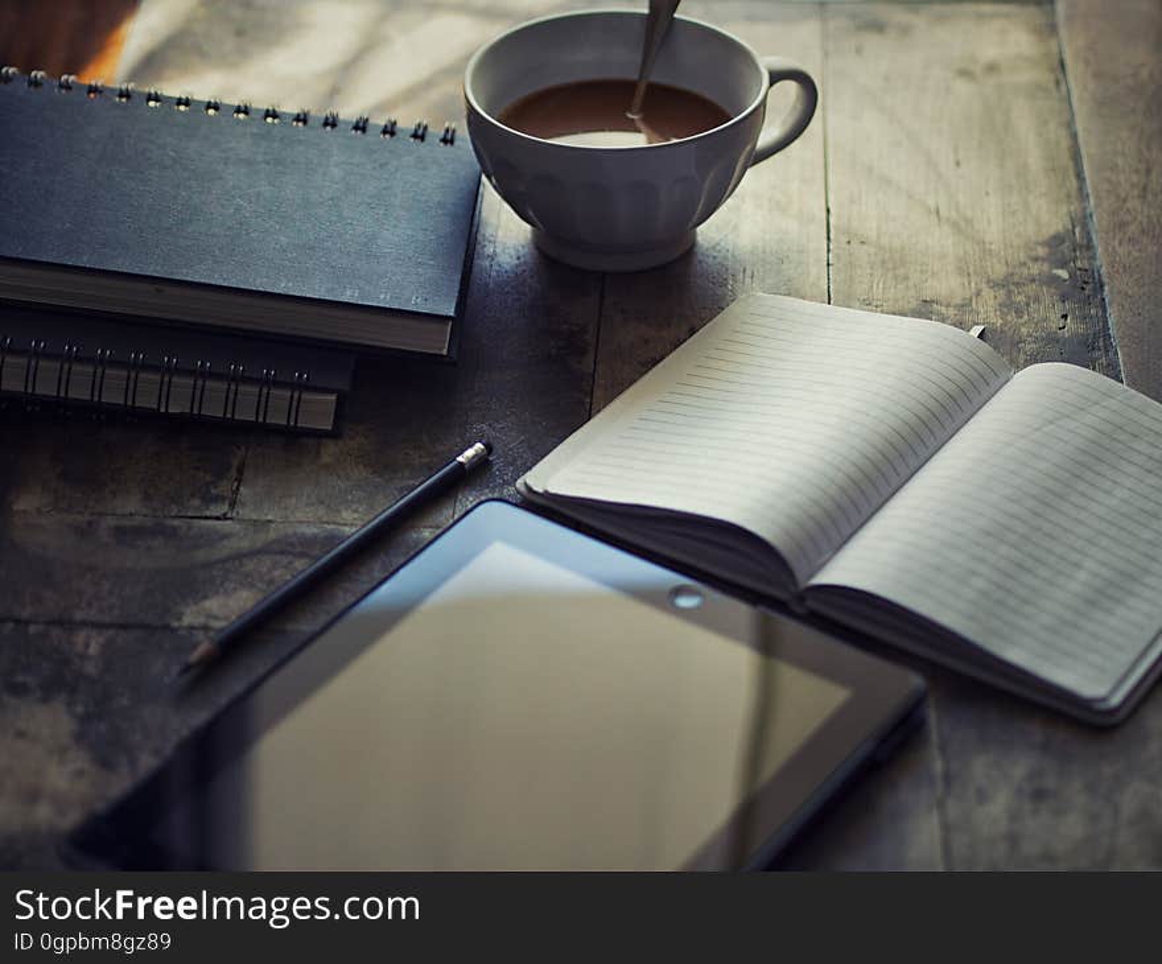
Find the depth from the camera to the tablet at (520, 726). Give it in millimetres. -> The camera is 734 mm from the tablet at (520, 726).
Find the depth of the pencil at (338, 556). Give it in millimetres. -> The camera is 810 mm from the pencil at (338, 556).
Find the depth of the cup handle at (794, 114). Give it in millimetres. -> The camera is 956 mm from the cup handle at (794, 114).
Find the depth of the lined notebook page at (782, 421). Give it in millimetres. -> The camera is 843 mm from the lined notebook page at (782, 421).
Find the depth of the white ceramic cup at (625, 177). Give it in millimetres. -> The camera is 894 mm from the white ceramic cup at (625, 177).
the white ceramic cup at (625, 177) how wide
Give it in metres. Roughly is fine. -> 0.14 m
